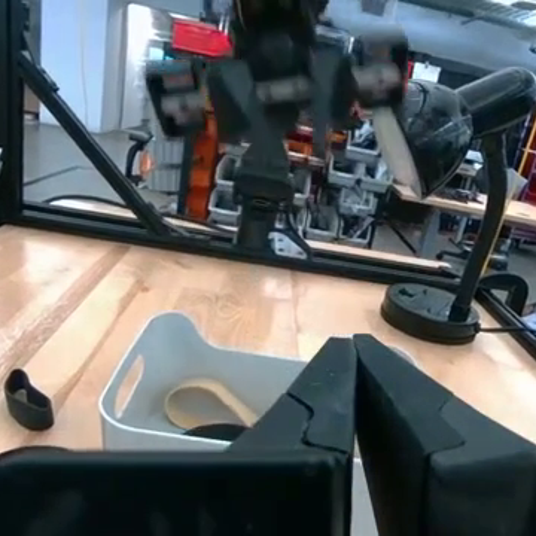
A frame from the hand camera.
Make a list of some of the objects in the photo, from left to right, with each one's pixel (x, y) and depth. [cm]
1. white plastic bin: [173, 352]; 35.0 cm
2. white plastic bin: [325, 227]; 238.2 cm
3. white plastic bin: [343, 173]; 229.6 cm
4. white plastic bin: [352, 201]; 232.2 cm
5. white plastic bin: [352, 152]; 220.4 cm
6. white plastic bin: [362, 238]; 237.8 cm

